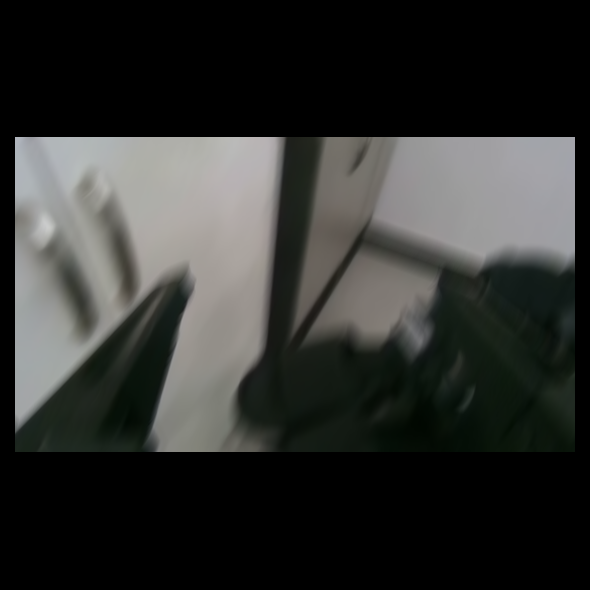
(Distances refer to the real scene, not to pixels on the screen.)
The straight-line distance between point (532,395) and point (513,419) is 1cm.
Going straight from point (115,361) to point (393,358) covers 29cm.
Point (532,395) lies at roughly 8cm from the camera.
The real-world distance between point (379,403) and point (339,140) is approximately 43cm.
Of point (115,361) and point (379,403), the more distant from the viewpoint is point (379,403).
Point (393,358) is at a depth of 33cm.
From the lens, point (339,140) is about 55cm away.
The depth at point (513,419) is 8cm.
